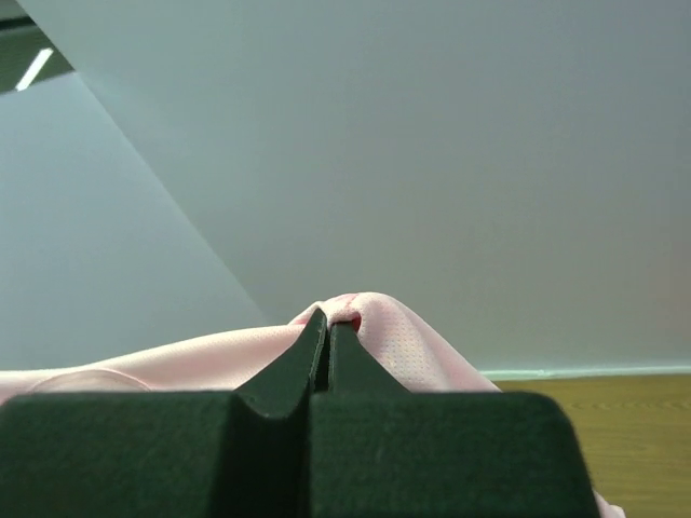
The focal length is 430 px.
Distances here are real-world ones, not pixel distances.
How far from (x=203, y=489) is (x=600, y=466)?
73.5 cm

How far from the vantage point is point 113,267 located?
83.0cm

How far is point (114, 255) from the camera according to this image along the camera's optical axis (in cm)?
83.3

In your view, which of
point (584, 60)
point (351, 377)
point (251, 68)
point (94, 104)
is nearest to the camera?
point (351, 377)

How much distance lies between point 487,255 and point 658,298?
0.839 feet

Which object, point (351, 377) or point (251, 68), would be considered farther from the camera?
point (251, 68)

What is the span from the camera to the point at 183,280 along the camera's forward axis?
37.30 inches

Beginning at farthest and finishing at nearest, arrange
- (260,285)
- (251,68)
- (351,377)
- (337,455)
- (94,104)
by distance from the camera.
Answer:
(260,285) > (94,104) > (251,68) > (351,377) > (337,455)

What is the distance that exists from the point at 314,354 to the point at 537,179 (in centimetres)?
58.2

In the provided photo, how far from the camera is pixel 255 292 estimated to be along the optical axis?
3.432 ft

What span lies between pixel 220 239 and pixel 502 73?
68.3 cm

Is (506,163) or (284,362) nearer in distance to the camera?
(284,362)

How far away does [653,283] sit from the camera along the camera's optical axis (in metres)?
0.62

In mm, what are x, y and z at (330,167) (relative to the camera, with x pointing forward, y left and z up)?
(720, 30, 159)

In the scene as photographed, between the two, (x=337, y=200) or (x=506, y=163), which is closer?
(x=506, y=163)

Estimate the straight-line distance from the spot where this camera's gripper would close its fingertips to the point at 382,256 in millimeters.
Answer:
658

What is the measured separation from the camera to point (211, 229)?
962 millimetres

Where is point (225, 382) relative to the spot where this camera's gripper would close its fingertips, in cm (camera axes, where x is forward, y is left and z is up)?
(4.5, 5.1, -3.6)

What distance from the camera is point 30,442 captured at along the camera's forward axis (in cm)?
3.2

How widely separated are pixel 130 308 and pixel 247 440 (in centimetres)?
91.7

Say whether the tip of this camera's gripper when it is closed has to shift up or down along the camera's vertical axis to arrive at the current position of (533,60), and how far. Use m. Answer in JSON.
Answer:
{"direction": "up", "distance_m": 0.261}

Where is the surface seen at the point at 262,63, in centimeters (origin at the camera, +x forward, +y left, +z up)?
(64.2, 13.0, 30.2)

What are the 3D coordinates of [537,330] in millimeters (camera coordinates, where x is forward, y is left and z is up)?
(765, -342, -126)

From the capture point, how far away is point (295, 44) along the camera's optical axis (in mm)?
605

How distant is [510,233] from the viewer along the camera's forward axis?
66.6cm

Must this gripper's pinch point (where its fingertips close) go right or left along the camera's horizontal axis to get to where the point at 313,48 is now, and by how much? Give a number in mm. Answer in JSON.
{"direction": "left", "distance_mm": 43}

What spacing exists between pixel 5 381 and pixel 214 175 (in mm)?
650
